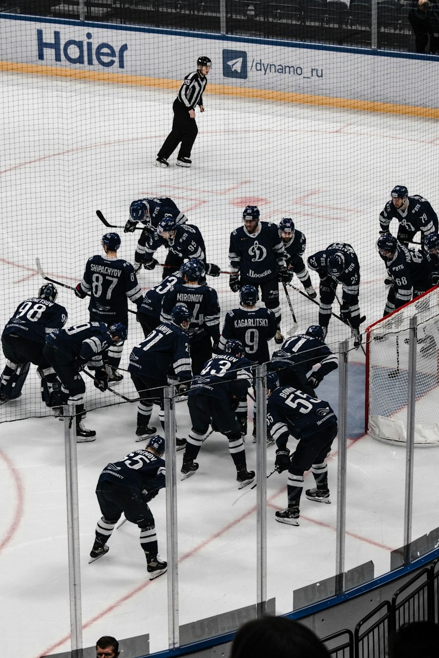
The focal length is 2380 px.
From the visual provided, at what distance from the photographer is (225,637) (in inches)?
467

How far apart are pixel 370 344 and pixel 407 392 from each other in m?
0.58

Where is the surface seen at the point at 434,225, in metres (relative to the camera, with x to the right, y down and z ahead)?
(1.88, -0.91, 20.78)

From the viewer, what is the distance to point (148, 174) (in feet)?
90.7

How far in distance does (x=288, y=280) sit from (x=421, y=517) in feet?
20.9

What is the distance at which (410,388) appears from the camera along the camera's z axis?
13.0 metres

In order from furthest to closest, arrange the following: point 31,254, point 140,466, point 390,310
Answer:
point 31,254, point 390,310, point 140,466

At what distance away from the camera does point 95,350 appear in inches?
605

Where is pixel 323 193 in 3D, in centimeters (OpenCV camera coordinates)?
(115, -152, 2654)

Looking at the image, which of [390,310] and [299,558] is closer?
[299,558]

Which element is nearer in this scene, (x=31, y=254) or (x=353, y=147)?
(x=31, y=254)

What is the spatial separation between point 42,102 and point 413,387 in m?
19.6

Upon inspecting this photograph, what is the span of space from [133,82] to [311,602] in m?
21.5

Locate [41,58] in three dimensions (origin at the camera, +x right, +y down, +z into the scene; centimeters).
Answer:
(-253, -383, 3377)

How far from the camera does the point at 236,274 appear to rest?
19593 millimetres

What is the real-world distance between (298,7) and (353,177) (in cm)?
445

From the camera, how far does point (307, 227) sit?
962 inches

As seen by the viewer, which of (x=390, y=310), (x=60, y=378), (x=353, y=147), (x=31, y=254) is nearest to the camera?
(x=60, y=378)

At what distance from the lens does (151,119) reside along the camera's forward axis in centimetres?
3130

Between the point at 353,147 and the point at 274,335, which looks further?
the point at 353,147

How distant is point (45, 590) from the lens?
1147 centimetres

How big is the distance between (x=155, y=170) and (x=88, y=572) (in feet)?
54.5

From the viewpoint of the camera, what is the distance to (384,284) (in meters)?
21.8
